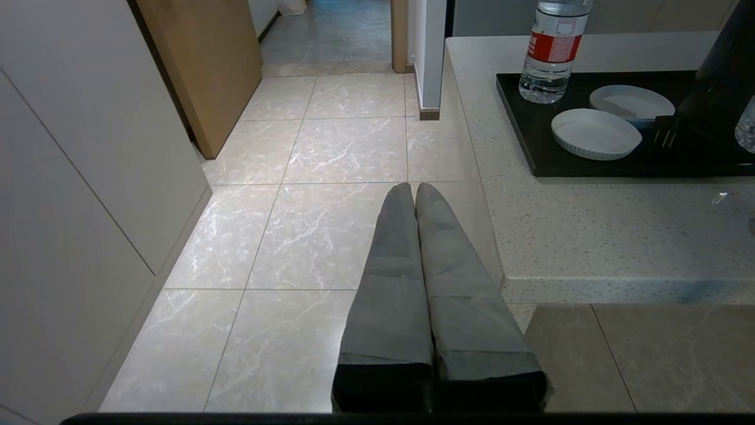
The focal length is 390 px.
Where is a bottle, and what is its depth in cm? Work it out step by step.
Location: (549, 51)
Edge pixels: (529, 42), (575, 54)
Size in the image = √((575 − 529)² + (54 − 42)²) = 48 px
Physical size ≈ 6.2 cm
Distance from the camera = focal length × physical size ÷ size in the image = 390 × 6.2 ÷ 48 = 50.4 cm
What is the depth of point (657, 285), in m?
0.342
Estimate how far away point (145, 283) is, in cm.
131.2
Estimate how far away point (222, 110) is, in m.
2.175
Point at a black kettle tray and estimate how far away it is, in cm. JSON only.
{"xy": [698, 158], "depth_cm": 45.4}
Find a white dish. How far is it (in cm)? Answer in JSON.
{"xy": [593, 133], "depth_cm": 48.8}
